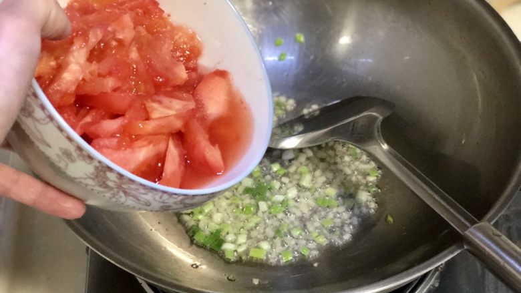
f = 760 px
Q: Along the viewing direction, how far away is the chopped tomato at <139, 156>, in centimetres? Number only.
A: 36.6
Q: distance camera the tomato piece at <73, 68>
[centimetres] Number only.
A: 35.4
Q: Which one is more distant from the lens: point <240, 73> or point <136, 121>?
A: point <240, 73>
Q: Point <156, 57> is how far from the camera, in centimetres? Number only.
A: 40.2
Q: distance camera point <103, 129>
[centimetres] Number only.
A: 36.3
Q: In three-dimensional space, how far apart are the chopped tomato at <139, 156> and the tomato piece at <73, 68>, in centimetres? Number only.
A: 5.2
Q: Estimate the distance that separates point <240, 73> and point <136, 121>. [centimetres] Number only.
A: 8.5
